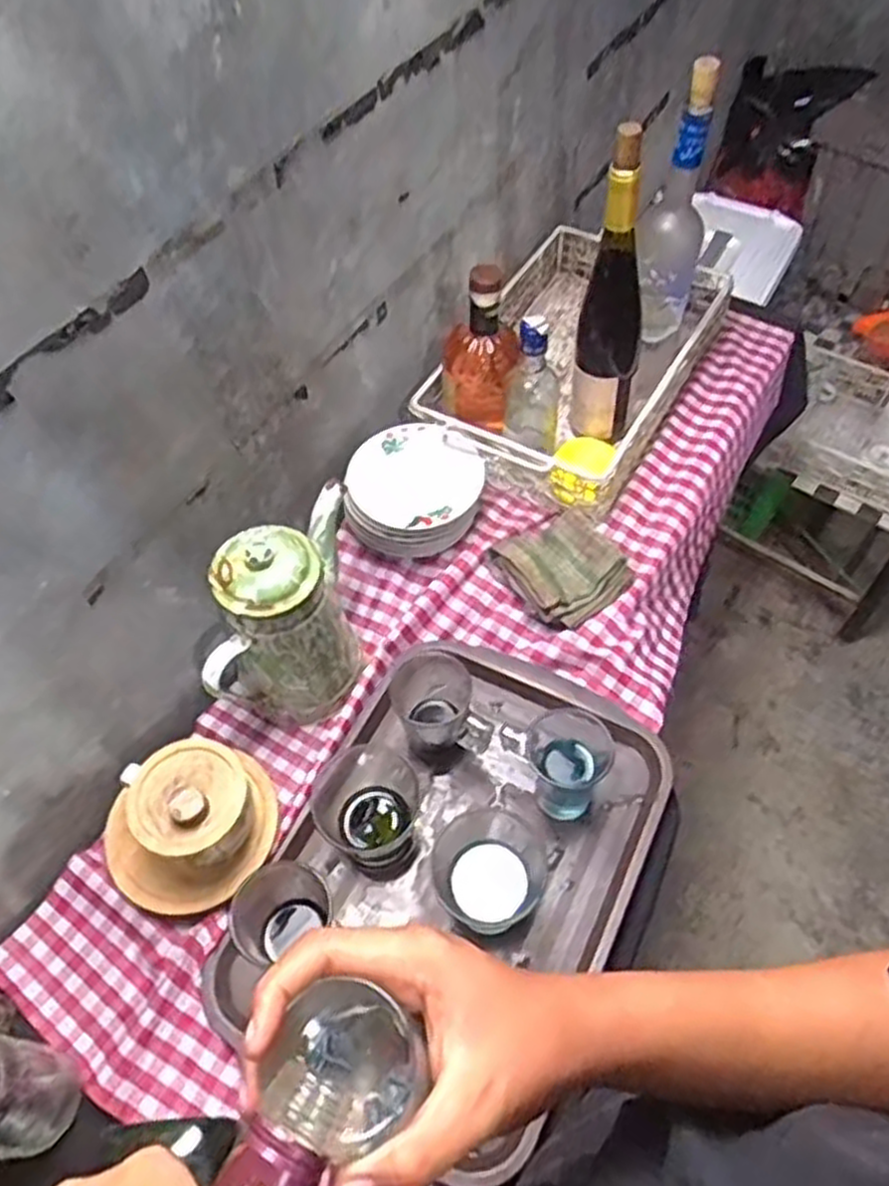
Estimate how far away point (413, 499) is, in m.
0.861
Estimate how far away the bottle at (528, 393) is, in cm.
85.9
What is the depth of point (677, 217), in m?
0.806
